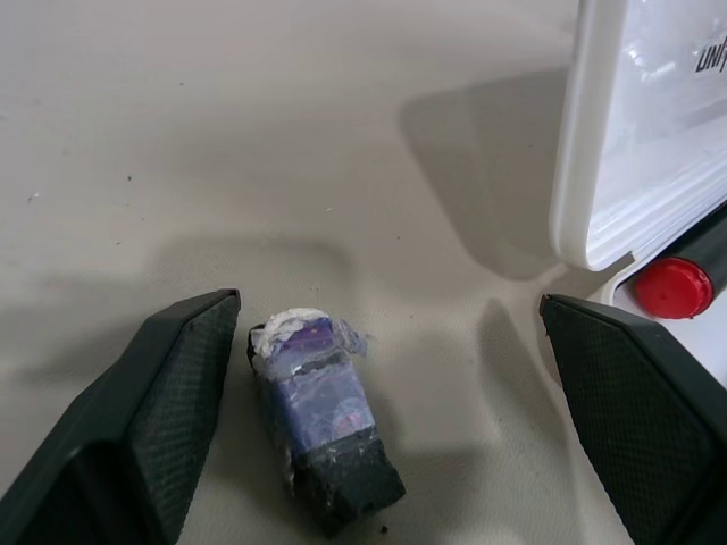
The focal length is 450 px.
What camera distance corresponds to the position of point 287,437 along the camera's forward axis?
0.232ft

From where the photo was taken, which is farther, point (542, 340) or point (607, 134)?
point (542, 340)

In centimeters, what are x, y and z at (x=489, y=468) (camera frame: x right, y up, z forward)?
(2.5, -3.9, 8.9)

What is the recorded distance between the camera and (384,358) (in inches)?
3.94

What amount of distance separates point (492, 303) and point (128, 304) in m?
0.085

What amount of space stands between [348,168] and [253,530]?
96 mm

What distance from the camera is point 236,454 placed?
82 mm

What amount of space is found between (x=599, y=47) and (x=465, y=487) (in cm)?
8.0

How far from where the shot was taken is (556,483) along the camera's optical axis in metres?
0.090

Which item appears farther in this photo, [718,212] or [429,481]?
[718,212]

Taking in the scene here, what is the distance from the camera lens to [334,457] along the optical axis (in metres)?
0.070

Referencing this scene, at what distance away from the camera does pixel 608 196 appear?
8.2cm

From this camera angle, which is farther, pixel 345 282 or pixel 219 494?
pixel 345 282

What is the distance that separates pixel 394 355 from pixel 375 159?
0.065 m

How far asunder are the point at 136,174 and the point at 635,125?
11.6 centimetres

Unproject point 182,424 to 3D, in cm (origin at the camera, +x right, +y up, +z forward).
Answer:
(-2.9, -2.4, 7.1)

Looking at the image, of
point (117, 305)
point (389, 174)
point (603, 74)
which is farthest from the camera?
point (389, 174)

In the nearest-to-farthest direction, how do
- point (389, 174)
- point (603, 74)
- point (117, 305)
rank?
point (603, 74), point (117, 305), point (389, 174)

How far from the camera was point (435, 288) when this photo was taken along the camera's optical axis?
114 millimetres

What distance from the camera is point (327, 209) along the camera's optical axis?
0.123m

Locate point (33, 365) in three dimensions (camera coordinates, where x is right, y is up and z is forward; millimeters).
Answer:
(-63, -17, 85)

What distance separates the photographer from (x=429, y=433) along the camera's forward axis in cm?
9.1

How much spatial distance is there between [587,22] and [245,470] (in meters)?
0.093
